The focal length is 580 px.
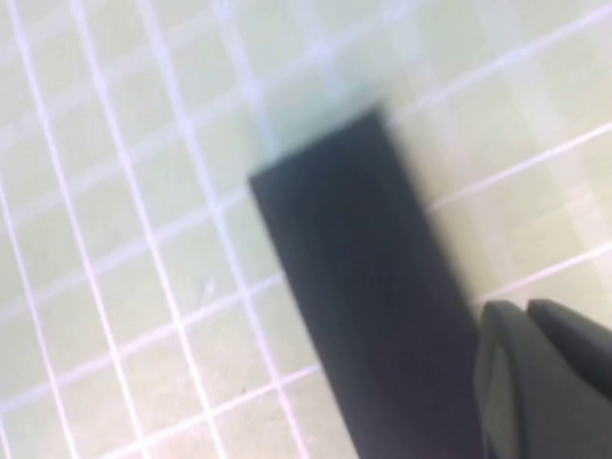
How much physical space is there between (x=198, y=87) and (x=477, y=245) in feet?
0.605

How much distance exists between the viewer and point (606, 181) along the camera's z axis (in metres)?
0.283

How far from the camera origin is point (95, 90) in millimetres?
364

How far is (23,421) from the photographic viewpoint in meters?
0.332

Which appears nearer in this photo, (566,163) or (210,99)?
(566,163)

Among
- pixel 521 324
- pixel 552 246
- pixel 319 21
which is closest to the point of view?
pixel 521 324

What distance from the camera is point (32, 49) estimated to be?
1.243 ft

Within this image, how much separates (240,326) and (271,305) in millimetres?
20

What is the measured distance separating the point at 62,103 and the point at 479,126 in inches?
9.97

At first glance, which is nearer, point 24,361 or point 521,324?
point 521,324

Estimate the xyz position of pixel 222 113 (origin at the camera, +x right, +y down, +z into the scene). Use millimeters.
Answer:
(-48, -75, 340)

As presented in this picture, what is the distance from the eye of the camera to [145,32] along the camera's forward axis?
360 millimetres

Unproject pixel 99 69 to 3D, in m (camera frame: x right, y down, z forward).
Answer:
(-0.127, -0.108, 0.365)

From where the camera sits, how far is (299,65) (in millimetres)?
330

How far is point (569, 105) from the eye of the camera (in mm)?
291

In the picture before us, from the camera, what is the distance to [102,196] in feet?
1.151

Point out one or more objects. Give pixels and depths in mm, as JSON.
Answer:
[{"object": "case", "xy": [368, 306], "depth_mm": 270}]

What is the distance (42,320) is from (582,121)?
1.025ft
